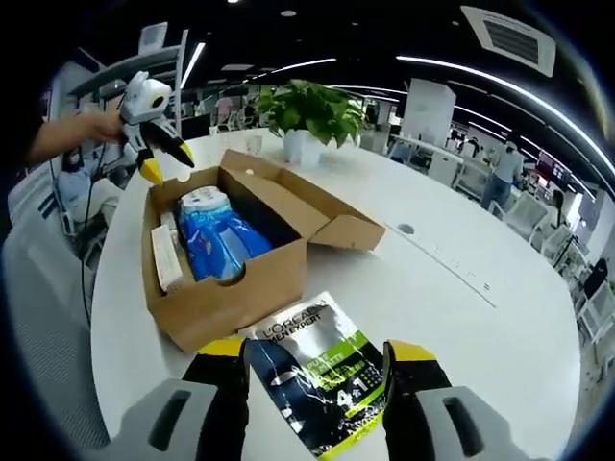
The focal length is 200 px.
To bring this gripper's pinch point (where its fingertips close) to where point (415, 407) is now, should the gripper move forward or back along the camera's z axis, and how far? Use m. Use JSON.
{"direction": "back", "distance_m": 0.082}

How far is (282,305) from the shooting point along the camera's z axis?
223mm

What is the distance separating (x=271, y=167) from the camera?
1.434 ft

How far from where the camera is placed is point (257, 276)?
170mm

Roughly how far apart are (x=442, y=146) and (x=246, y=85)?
6.01 meters

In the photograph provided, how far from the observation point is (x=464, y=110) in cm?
367.6

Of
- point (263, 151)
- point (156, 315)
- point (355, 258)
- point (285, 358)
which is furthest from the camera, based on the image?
point (263, 151)

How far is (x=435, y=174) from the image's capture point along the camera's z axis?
249.8 centimetres

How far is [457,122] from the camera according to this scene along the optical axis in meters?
4.11

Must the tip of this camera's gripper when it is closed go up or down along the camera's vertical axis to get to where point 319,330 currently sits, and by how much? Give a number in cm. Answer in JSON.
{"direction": "down", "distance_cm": 3.6}

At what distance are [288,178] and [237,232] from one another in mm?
245

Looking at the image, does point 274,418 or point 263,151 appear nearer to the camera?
point 274,418

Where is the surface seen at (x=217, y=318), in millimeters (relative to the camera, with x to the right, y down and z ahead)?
(-91, 66, 163)

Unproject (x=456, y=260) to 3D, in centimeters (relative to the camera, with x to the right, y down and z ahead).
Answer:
(28.3, 2.9, 33.8)

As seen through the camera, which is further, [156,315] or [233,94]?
[233,94]

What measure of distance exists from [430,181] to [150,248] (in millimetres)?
955

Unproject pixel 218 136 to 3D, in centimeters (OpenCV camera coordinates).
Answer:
(-70.4, -79.0, 118.0)

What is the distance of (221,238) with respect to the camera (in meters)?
0.22

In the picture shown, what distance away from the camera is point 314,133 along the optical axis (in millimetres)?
530

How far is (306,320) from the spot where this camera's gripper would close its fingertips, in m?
0.10

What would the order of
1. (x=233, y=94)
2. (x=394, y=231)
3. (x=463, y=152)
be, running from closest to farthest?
1. (x=394, y=231)
2. (x=463, y=152)
3. (x=233, y=94)

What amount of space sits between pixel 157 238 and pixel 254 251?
13.6 centimetres

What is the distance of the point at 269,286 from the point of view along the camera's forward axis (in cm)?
18.8

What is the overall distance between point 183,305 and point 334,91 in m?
0.69

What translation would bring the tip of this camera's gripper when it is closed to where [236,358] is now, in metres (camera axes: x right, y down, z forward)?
(-0.048, -0.003, -0.049)

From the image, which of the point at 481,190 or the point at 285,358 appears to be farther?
the point at 481,190

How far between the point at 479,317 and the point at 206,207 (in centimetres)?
45.7
